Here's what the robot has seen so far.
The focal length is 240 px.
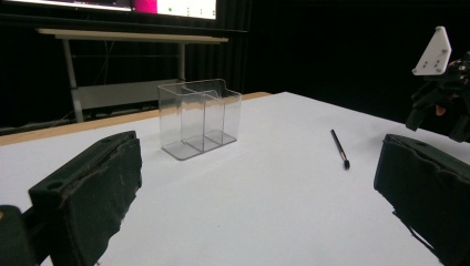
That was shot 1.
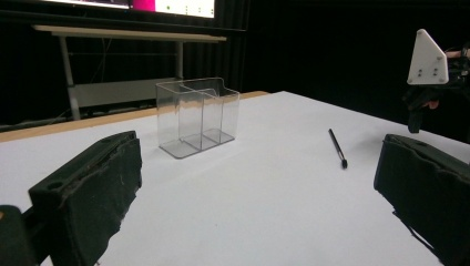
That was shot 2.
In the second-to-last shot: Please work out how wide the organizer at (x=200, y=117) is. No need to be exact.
The breadth of the organizer at (x=200, y=117) is about 13 centimetres.
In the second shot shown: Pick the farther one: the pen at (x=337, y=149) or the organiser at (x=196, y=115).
When the pen at (x=337, y=149) and the organiser at (x=196, y=115) are compared by camera distance, the farther is the pen.
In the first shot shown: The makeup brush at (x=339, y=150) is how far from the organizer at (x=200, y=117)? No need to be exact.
The straight-line distance between the organizer at (x=200, y=117) and the makeup brush at (x=339, y=150) is 26 centimetres.
